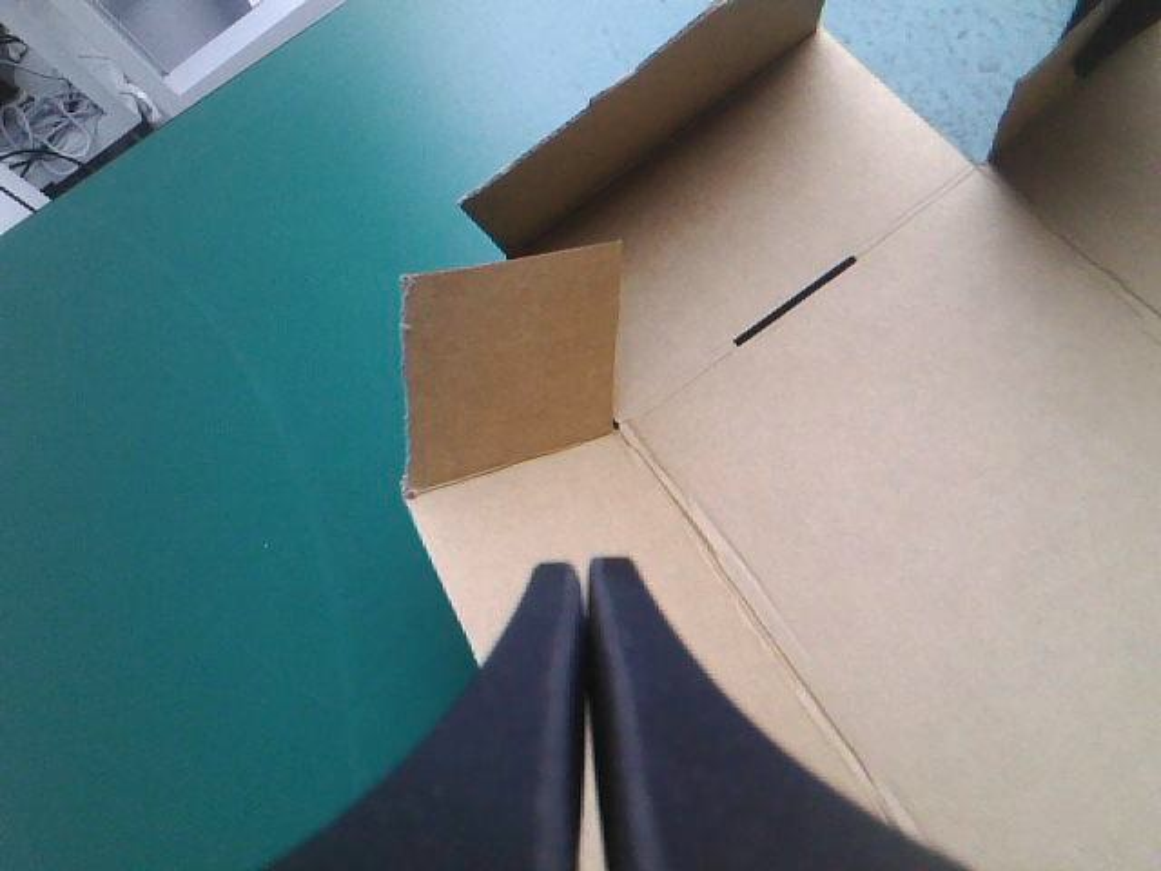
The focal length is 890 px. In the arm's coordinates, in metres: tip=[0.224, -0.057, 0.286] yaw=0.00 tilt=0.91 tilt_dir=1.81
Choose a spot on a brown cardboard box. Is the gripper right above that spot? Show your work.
Brown cardboard box: pixel (884, 507)
Going straight down, the gripper lands at: (785, 788)
Error right in the picture ≈ 0.050 m
Error up in the picture ≈ 0.091 m
Picture right, in the arm's axes = (cos(yaw), sin(yaw)) = (cos(0.00), sin(0.00)) = (1.000, 0.000)
Picture up, in the arm's axes = (-sin(yaw), cos(yaw)) = (0.000, 1.000)
Move = error right · picture right + error up · picture up = 0.050 · (1.000, 0.000) + 0.091 · (0.000, 1.000) = (0.050, 0.091) m
Target = tip + move = (0.224, -0.057) + (0.050, 0.091) = (0.274, 0.034) m
Length of the move = √(0.050² + 0.091²) = 0.104 m
Lined up (within 0.02 m)? 0.104 ≥ 0.02, so no
